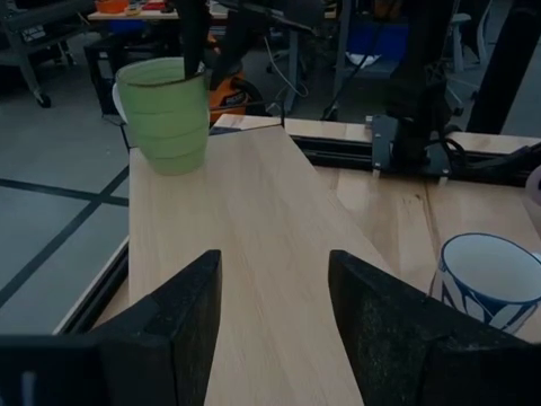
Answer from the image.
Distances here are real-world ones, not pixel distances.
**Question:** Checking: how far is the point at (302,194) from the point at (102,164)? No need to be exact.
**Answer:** 218 centimetres

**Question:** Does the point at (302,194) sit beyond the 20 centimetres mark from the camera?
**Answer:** yep

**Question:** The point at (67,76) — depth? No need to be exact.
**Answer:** 357 centimetres

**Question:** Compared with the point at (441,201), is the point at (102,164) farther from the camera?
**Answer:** yep

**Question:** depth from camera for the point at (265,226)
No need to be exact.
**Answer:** 31 centimetres

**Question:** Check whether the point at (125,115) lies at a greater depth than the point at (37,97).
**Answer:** nope

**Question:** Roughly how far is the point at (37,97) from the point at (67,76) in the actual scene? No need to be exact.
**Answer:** 71 centimetres

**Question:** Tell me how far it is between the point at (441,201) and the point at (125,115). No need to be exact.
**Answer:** 47 centimetres

